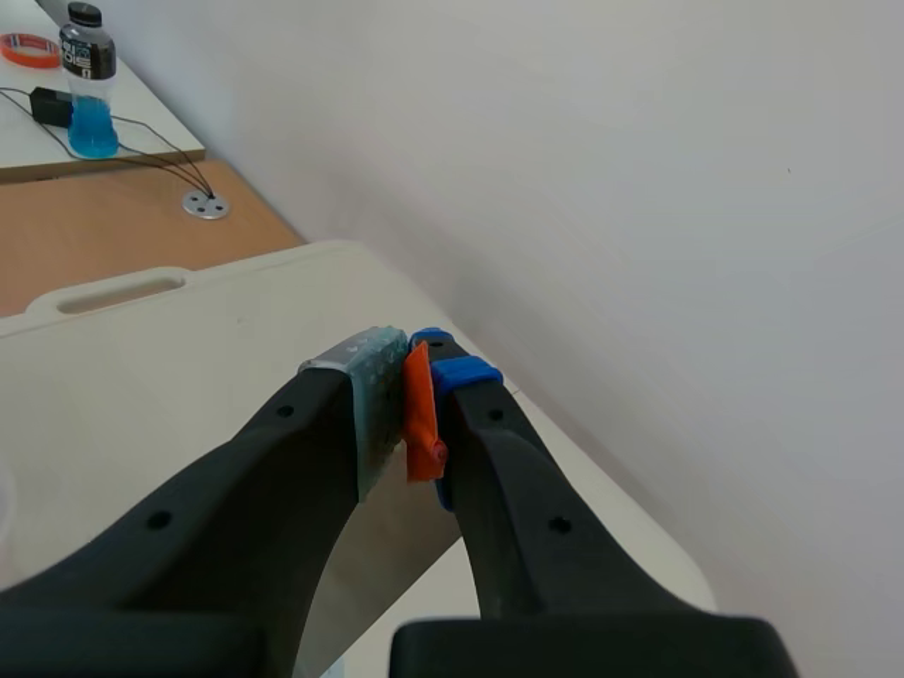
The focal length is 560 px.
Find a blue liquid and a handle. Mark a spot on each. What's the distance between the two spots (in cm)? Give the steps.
Blue liquid: at (92, 137), depth ~ 86.7 cm
Handle: at (76, 300), depth ~ 45.8 cm
Gap in the image plane ~ 38.8 cm
Depth gap = 86.7 - 45.8 = 40.9 cm
Total distance = sqrt(gap in the image plane**2 + depth gap**2) = sqrt(38.8**2 + 40.9**2) = 56.4 cm
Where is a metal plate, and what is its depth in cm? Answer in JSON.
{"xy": [199, 205], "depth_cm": 90.8}
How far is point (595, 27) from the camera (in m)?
0.534
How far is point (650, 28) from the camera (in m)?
0.505
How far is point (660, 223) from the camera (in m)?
0.561
